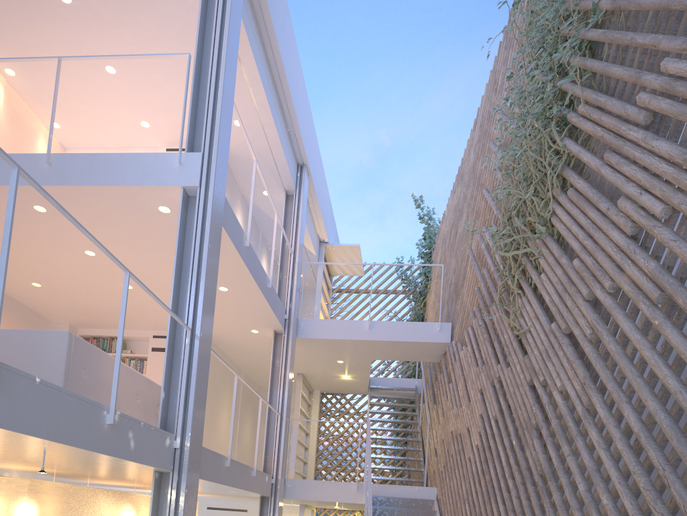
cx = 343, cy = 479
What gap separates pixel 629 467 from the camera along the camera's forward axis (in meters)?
1.42

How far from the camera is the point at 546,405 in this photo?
2.06 metres

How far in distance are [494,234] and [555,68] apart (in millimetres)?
686

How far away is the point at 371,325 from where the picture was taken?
450 cm

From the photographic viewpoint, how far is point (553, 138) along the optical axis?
2.18m

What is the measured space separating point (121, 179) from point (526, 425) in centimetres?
218

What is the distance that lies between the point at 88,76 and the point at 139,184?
158cm

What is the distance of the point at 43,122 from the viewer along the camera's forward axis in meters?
3.91

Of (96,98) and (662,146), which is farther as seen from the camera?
(96,98)

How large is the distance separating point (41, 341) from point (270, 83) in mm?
2557

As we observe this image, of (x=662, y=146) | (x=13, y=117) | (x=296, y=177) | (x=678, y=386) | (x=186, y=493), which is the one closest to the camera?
(x=678, y=386)

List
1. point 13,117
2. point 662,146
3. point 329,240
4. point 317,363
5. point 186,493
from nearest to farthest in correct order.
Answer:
point 662,146 → point 186,493 → point 13,117 → point 317,363 → point 329,240

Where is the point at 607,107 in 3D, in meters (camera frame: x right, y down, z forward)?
(0.82, -1.15, 1.71)

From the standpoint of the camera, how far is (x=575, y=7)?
2043mm

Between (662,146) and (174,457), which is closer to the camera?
(662,146)

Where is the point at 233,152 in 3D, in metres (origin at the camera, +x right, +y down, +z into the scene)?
(-0.82, -2.42, 4.09)

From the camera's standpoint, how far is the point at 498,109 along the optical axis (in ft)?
6.90

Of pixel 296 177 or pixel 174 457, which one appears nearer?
pixel 174 457

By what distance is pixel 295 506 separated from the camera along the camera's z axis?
6.22 m

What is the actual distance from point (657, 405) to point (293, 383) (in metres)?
4.98

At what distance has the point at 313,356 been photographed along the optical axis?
5.02 m

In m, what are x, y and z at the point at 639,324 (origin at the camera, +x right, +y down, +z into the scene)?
(0.83, -0.43, 1.54)

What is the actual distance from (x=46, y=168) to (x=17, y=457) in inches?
56.9
